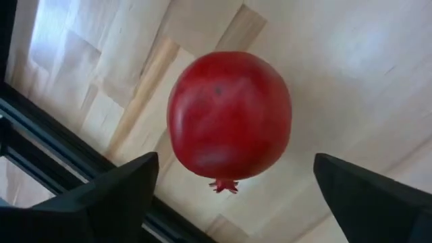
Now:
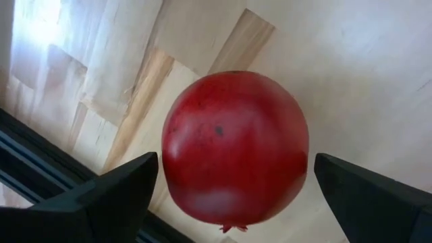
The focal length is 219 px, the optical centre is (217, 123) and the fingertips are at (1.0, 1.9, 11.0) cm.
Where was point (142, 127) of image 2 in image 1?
[147, 109]
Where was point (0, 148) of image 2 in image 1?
[12, 127]
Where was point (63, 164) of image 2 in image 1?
[69, 141]
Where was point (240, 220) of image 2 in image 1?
[231, 175]
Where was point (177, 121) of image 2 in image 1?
[183, 86]
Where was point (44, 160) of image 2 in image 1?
[54, 137]
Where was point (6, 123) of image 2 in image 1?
[20, 103]
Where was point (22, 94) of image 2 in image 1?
[38, 76]
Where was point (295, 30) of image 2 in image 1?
[284, 23]
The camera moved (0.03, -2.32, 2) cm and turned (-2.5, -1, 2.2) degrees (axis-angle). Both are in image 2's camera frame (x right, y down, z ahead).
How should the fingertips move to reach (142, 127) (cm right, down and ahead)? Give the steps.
In image 1: (147, 109)
Lens distortion: small
With the camera's turn undone = (147, 109) rotated by (2.5, 1, -2.2) degrees = (150, 102)
Shift in y = 102 − 127 = -25 px
Pixels from centre = 102 − 123 = -21 px
Depth = (focal length × move down − pixels from centre × move ahead) / shift = (219 × (-2.32) − (-21) × 2) / (-25) = (-508.08 − (-42)) / (-25) = -466.08 / (-25) = 18.6 cm
Right of the camera = (x − centre x) × depth / focal length = (142 − 217) × 18.6 / 219 = -6.4 cm
Down from the camera = (y − centre y) × depth / focal length = (127 − 123) × 18.6 / 219 = 0.3 cm
Offset = (right, down, depth) − fingertips = (-6.4, 0.3, 18.6) − (1.0, 1.9, 11.0) = (-7.4, -1.6, 7.6) cm
Would the fingertips close on that exact spot? no
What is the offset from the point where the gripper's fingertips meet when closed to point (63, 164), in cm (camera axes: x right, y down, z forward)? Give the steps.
In image 1: (69, 141)
Lens distortion: small
With the camera's turn undone = (69, 141) rotated by (2.5, 1, -2.2) degrees = (76, 137)
Shift in y = 137 − 164 = -27 px
Pixels from centre = 137 − 123 = 14 px
Depth = (focal length × move down − pixels from centre × move ahead) / shift = (219 × (-2.32) − 14 × 2) / (-27) = (-508.08 − 28) / (-27) = -536.08 / (-27) = 19.9 cm
Right of the camera ≈ -14.2 cm
Down from the camera ≈ 3.8 cm
Offset = (right, down, depth) − fingertips = (-14.2, 3.8, 19.9) − (1.0, 1.9, 11.0) = (-15.2, 1.9, 8.9) cm
Would the fingertips close on that exact spot? no
